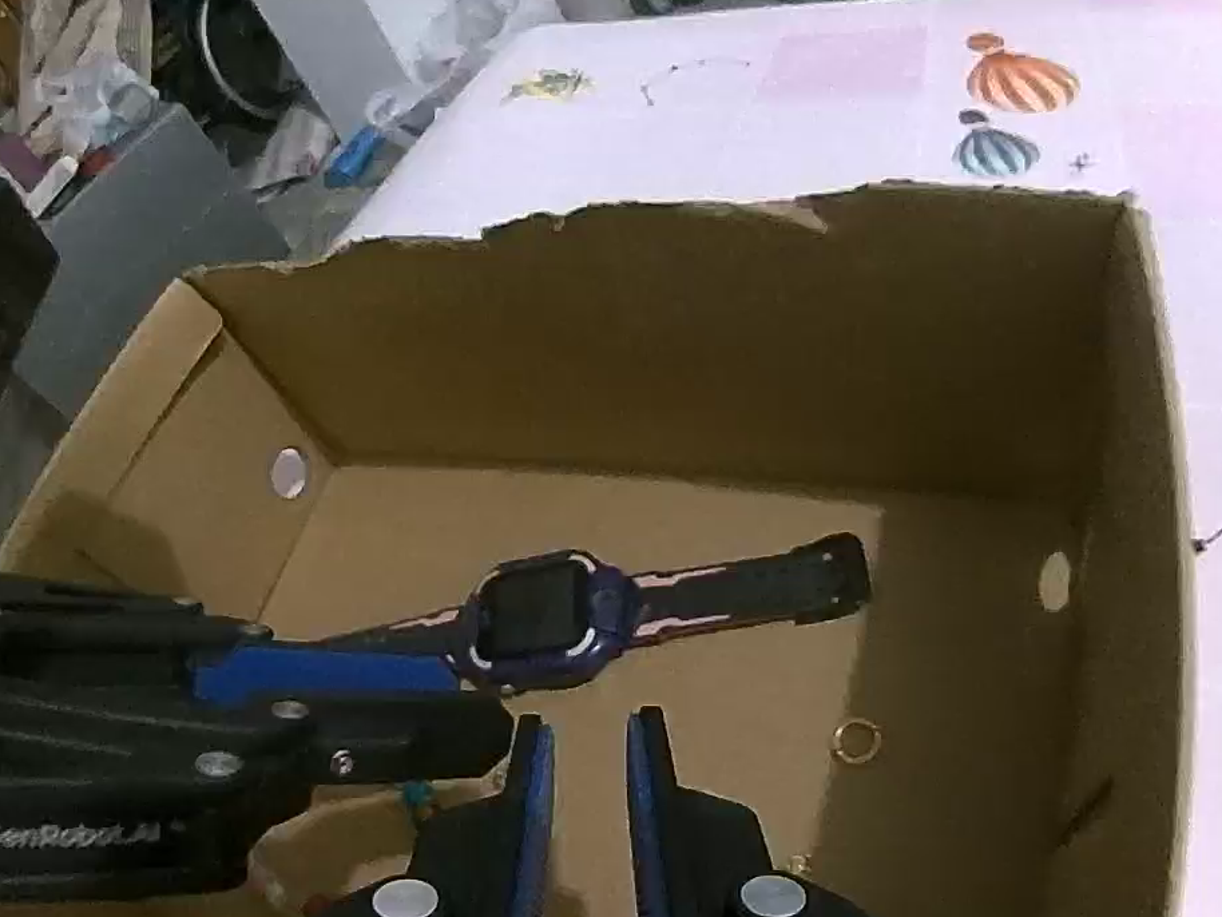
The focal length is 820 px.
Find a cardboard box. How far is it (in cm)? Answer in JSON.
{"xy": [925, 370], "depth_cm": 19.3}
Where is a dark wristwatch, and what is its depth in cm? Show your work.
Pixel: (562, 618)
Opposite edges: (582, 550), (606, 666)
Span in pixels = √((606 - 582)² + (666 - 550)²) = 118 px
Physical span ≈ 3.6 cm
Depth = focal length × physical span / span in pixels = 820 × 3.6 / 118 = 25.0 cm
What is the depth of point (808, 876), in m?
0.192
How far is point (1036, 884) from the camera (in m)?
0.168
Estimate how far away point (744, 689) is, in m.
0.227
